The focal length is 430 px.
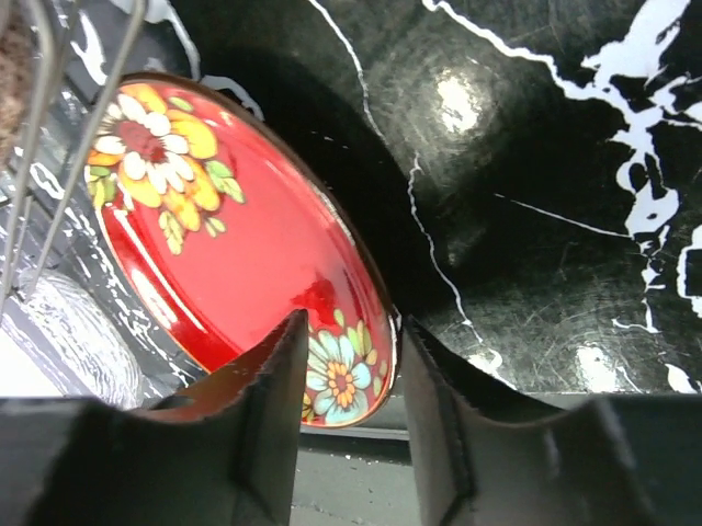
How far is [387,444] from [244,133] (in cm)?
17.0

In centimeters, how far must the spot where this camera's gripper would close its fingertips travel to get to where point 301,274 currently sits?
2.6

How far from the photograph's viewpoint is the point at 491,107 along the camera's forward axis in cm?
9.9

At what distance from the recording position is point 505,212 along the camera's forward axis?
11.2 cm

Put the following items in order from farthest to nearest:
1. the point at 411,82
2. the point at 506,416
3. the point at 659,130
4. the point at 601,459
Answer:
the point at 411,82
the point at 659,130
the point at 506,416
the point at 601,459

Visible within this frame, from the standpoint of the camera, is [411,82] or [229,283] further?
[229,283]

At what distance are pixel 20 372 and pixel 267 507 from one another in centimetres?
81.9

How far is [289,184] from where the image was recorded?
0.12 meters

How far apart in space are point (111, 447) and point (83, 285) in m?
0.34

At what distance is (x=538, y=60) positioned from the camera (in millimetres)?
89

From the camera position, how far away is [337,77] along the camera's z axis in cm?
11.6

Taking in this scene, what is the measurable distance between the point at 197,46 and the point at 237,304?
10.4cm

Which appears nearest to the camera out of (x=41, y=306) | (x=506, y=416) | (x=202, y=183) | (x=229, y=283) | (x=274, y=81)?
(x=506, y=416)

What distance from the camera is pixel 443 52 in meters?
0.10

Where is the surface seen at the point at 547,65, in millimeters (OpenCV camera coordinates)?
(40, -42, 89)

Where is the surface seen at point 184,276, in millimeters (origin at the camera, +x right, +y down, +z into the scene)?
(-82, 4, 205)

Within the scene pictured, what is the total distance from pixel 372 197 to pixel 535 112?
5.3cm

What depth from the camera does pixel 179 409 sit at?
68 mm

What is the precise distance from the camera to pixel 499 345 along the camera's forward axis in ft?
0.45

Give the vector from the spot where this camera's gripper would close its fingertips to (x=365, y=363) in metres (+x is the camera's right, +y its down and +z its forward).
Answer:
(0.005, 0.015, 0.005)

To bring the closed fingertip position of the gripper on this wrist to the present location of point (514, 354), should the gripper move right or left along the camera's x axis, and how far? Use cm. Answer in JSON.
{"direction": "right", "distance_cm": 5.3}

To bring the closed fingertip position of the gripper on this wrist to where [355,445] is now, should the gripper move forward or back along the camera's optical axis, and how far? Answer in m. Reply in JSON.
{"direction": "forward", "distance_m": 0.088}

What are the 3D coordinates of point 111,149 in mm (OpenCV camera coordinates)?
(-96, -47, 168)

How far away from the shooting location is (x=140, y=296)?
221 mm

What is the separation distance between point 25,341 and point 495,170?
716 mm

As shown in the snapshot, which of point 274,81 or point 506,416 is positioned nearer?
point 506,416

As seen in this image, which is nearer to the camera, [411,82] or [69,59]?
[411,82]
